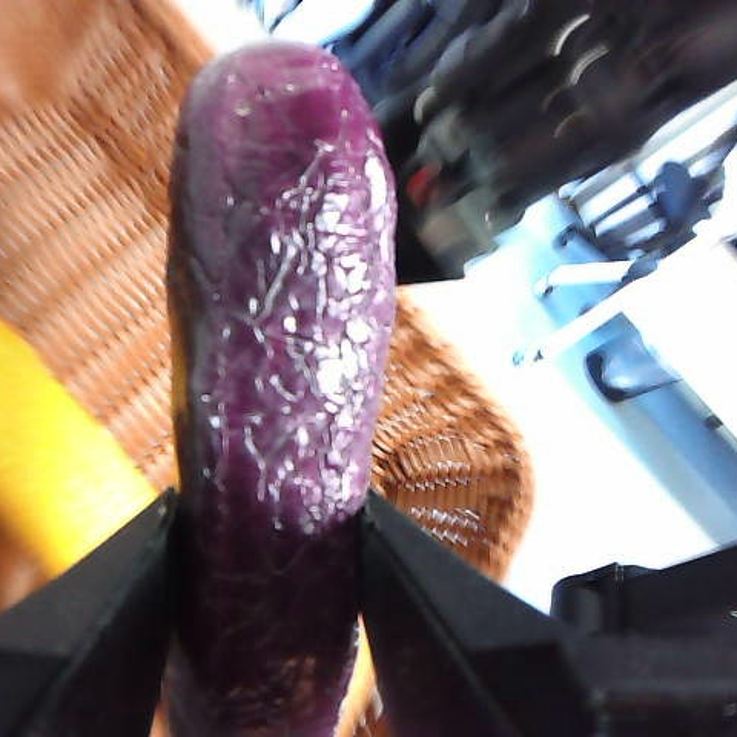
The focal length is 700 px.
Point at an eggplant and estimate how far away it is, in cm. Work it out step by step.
Pixel: (284, 355)
Endpoints: (181, 389), (379, 389)
Size in the image = 379 - 181 = 198 px
Actual size ≈ 3.1 cm
Distance from the camera = focal length · actual size / size in the image = 700 · 3.1 / 198 = 11.0 cm
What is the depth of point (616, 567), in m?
0.445
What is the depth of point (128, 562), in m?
0.100
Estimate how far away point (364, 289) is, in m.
0.103
